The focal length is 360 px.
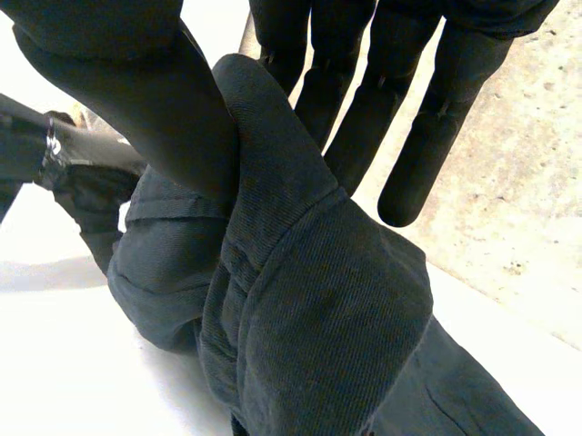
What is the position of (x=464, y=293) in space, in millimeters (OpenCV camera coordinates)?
(307, 137, 619)

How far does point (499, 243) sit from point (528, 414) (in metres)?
0.318

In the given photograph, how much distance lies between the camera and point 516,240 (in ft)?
1.988

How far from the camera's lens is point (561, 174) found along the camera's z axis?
561mm

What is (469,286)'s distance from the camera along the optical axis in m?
0.658

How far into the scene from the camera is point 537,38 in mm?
562

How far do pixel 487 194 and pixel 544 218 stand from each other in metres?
0.091

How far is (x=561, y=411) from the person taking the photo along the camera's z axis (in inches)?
15.70

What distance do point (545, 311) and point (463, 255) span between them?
0.495 feet

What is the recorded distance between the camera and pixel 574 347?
1.879 feet

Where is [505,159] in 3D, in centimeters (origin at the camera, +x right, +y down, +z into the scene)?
(37.0, -9.5, 60.5)

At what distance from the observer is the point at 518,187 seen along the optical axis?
0.597 metres

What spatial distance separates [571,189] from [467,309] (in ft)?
0.812

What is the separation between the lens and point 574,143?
21.53 inches

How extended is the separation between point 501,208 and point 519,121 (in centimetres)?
14.7

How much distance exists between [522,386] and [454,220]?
0.315 meters

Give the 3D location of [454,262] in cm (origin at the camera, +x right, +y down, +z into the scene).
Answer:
(31.3, 8.8, 67.1)

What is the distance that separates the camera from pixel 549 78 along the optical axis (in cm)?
55.8
